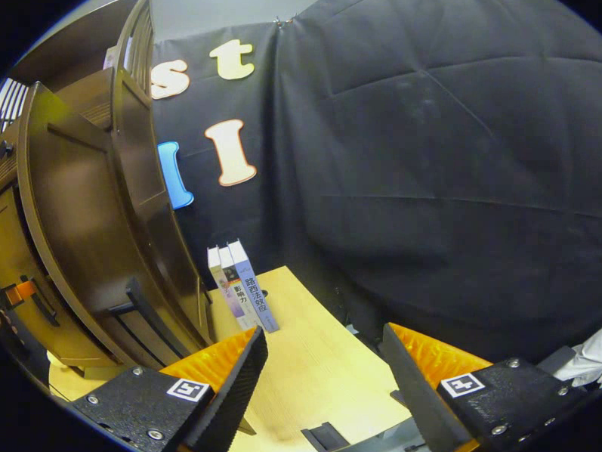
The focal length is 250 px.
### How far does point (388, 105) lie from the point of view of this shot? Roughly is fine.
Roughly 22 inches.

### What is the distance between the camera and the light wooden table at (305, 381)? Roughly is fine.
I'd estimate 16 inches.

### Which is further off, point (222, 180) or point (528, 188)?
point (222, 180)

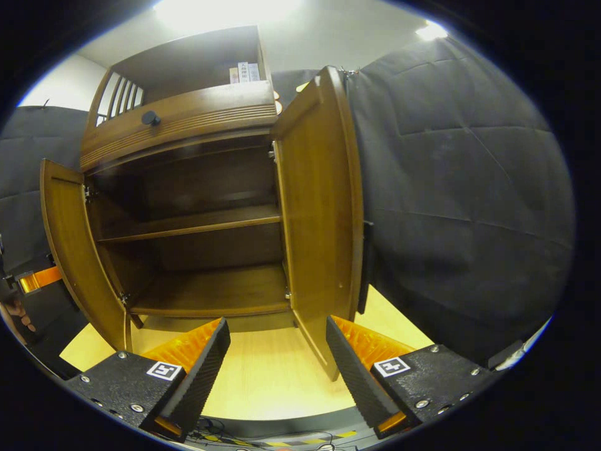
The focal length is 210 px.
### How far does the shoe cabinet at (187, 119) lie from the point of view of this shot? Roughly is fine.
Roughly 13 inches.

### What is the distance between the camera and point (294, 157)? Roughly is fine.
I'd estimate 12 inches.

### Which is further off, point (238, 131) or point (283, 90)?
point (283, 90)

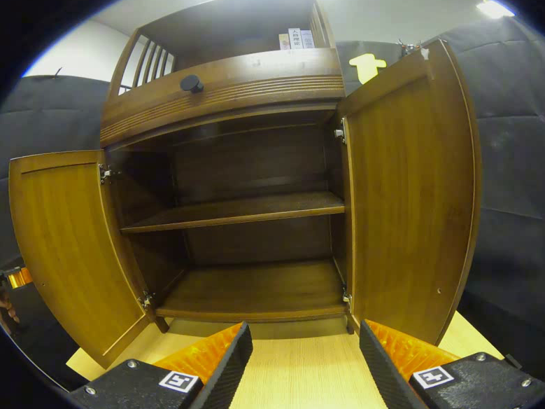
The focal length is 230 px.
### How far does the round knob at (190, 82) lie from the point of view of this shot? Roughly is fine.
Roughly 13 inches.

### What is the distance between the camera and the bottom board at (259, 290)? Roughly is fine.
I'd estimate 23 inches.

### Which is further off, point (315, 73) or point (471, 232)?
point (315, 73)

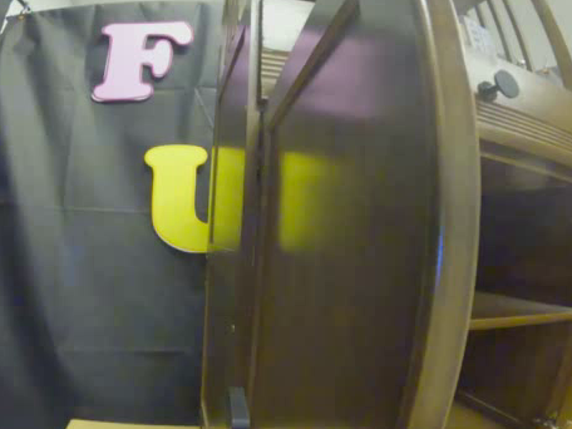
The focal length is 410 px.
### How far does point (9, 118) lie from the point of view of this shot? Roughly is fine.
Roughly 20 inches.

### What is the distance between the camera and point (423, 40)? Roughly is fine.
I'd estimate 4 inches.

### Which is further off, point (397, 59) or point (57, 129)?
point (57, 129)

